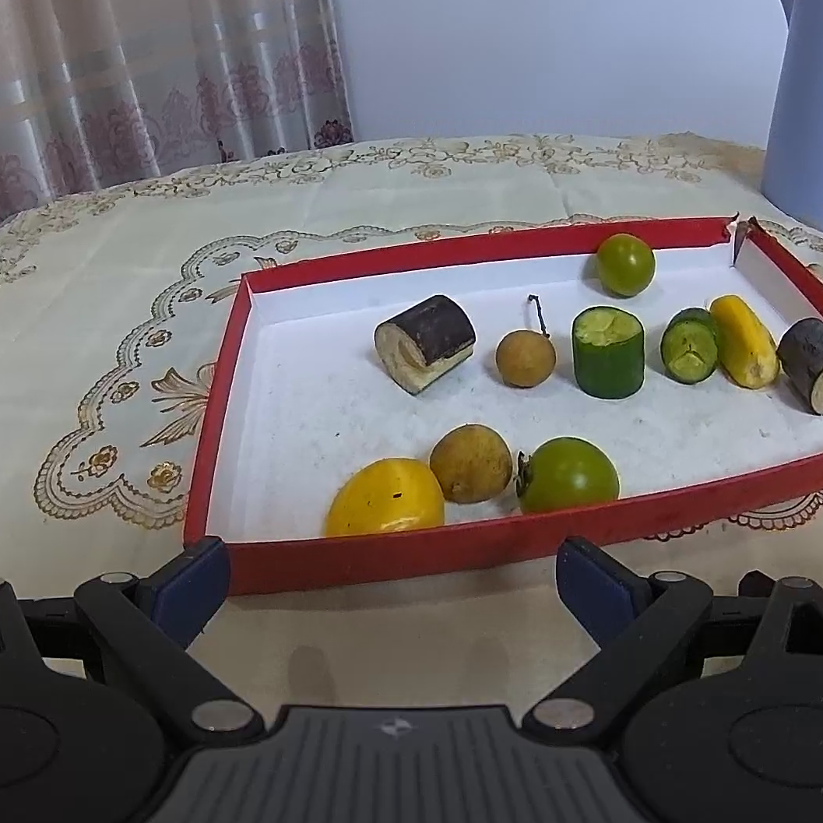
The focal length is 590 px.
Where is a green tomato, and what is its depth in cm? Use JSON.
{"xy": [570, 471], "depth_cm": 19.1}
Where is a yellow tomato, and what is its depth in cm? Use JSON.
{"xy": [392, 496], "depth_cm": 19.9}
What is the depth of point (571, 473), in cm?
19.1
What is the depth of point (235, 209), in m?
0.496
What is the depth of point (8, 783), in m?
0.039
